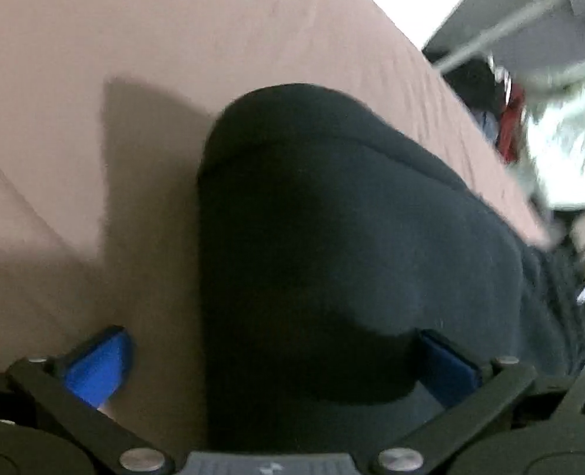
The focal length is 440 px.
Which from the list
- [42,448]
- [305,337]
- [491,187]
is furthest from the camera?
[491,187]

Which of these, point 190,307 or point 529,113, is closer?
point 190,307

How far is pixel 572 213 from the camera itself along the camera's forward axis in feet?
3.723

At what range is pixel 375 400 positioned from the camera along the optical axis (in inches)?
5.35

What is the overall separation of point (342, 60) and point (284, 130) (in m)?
0.271

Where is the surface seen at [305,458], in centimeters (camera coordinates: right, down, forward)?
(0.2, 3.5, 6.4)

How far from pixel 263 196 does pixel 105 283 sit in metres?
0.073

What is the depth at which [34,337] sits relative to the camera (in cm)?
13.6

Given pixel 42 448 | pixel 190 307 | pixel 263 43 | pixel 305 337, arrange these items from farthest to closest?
pixel 263 43
pixel 190 307
pixel 305 337
pixel 42 448

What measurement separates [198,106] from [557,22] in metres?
0.864

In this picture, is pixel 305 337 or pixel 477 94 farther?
pixel 477 94

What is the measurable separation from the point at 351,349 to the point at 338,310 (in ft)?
0.044

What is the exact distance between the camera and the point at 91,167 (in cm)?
17.7

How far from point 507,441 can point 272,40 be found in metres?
0.322

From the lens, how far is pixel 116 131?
0.634 feet

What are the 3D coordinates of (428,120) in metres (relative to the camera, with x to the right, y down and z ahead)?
(0.160, -0.138, 0.489)

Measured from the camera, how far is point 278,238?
14.6cm

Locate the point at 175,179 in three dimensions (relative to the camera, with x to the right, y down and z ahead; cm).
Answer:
(-5.7, -2.9, 20.8)

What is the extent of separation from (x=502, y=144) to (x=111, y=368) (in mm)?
1116

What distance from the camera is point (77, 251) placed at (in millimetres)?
160

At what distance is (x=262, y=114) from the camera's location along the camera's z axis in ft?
0.530

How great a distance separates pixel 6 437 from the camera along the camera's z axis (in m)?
0.058

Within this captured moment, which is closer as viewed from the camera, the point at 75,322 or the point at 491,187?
the point at 75,322
